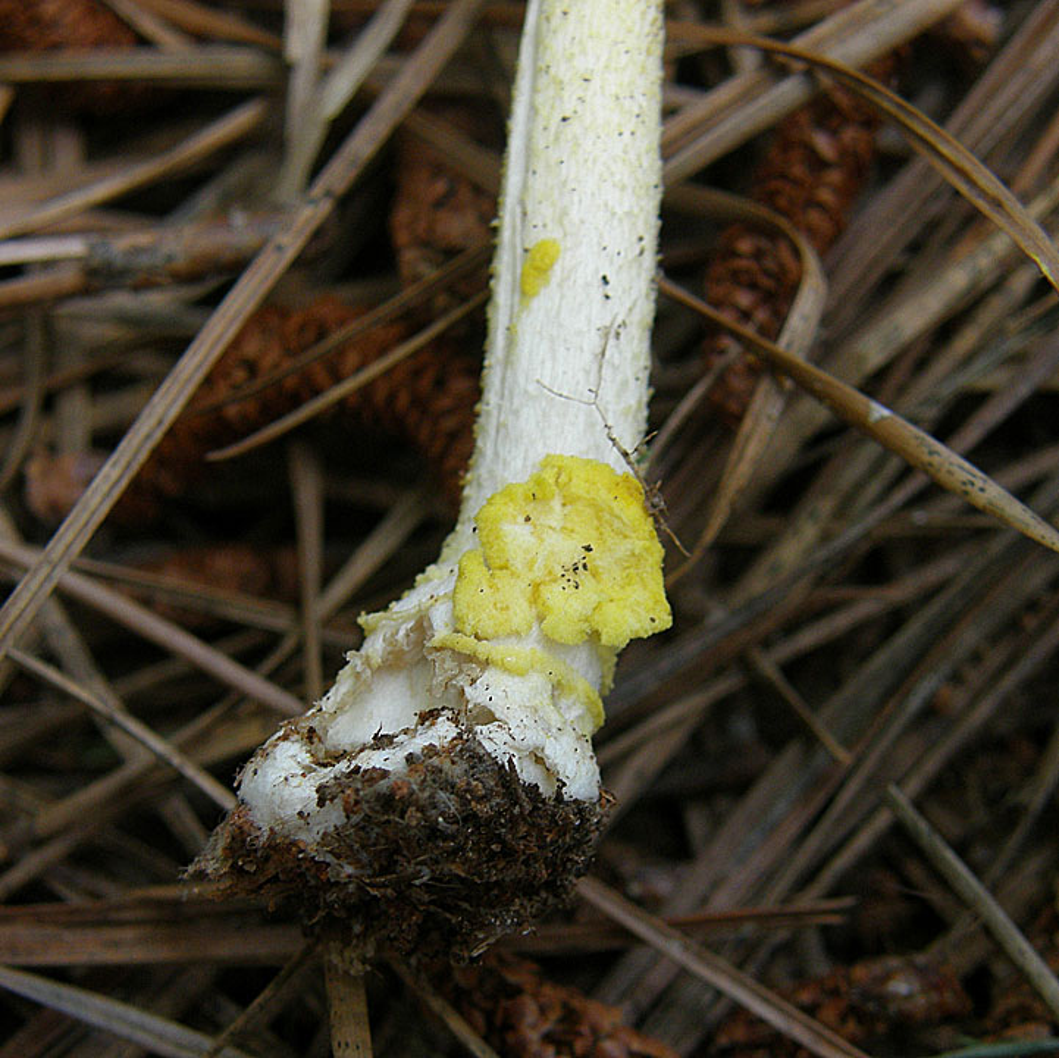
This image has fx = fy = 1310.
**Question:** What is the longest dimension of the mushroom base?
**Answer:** ~3.3 cm

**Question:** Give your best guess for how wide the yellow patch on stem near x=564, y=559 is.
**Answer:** ~1.7 cm

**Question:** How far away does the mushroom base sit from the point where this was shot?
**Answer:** ~10.3 cm

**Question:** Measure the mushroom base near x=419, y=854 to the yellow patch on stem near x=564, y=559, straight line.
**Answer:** ~2.7 cm

